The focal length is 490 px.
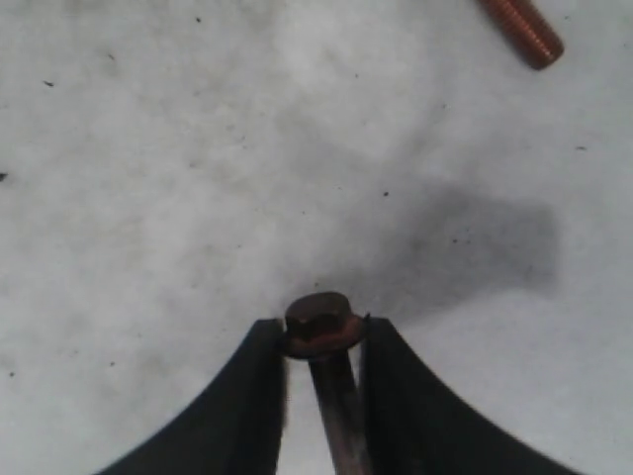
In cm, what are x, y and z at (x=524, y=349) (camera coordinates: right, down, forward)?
(6.0, 3.9, 14.2)

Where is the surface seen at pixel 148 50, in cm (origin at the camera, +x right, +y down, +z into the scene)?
(-4.4, -4.4, 13.0)

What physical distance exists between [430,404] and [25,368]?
120 mm

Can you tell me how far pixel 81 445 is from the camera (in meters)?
0.144

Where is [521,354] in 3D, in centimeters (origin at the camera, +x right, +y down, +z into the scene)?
(5.9, 4.0, 14.2)

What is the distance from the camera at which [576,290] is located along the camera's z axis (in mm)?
140

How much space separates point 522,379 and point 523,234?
43mm

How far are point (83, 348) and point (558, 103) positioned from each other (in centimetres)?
14.8

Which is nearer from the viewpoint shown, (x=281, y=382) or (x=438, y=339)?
(x=281, y=382)

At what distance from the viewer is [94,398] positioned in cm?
14.2

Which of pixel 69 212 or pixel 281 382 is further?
pixel 69 212

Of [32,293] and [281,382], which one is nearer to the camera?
[281,382]

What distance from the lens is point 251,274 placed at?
13.8 centimetres

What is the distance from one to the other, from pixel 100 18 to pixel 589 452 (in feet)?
0.607

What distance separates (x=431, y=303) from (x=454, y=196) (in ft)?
0.102

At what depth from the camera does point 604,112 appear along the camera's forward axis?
133 millimetres

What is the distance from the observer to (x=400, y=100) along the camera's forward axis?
132mm

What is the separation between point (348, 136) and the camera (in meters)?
0.133

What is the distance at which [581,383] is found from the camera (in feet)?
0.472

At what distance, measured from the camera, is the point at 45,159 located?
0.133 m

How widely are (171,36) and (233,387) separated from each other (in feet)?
0.303
